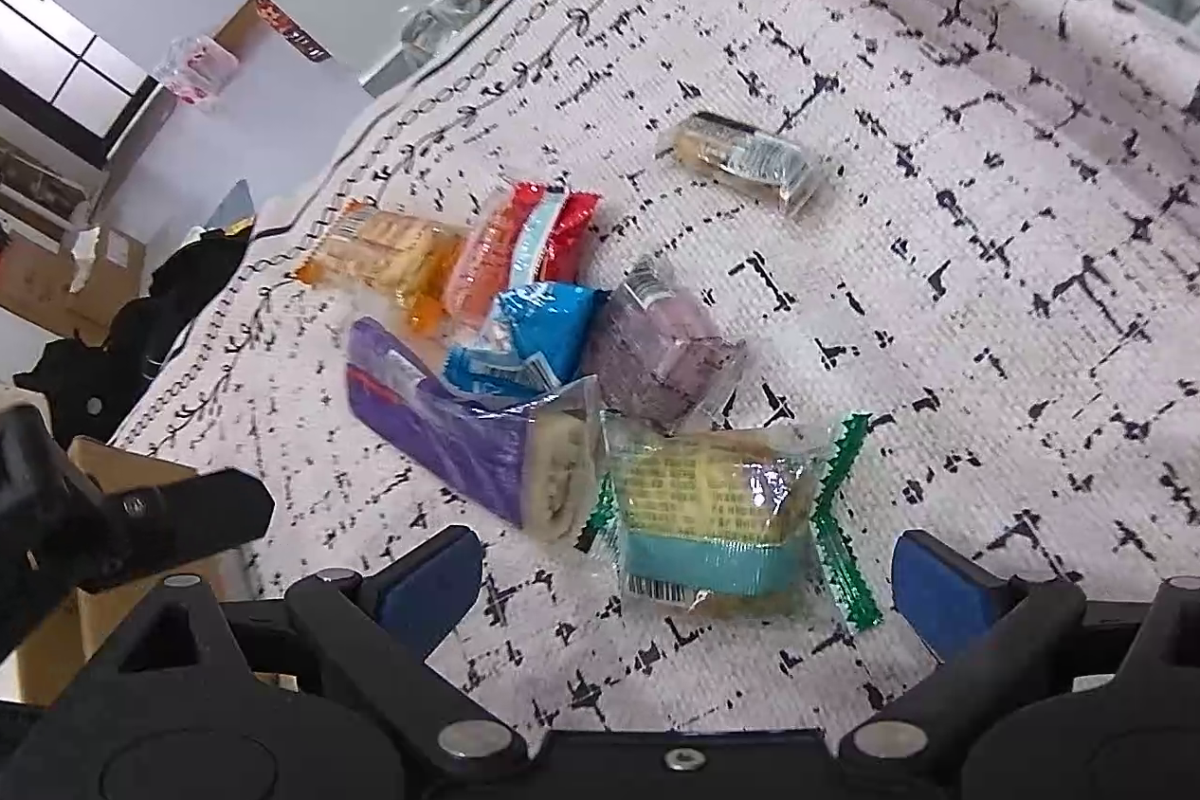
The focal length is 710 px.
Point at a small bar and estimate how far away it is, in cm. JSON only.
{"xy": [746, 157], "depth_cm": 21.2}
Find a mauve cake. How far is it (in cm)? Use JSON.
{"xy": [664, 347], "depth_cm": 19.4}
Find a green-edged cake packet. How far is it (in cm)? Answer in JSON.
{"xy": [720, 509], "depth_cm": 16.9}
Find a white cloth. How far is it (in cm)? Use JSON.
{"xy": [1044, 270], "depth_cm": 16.9}
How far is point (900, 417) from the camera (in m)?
0.176
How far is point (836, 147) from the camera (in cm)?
21.5
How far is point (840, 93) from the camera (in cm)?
21.6
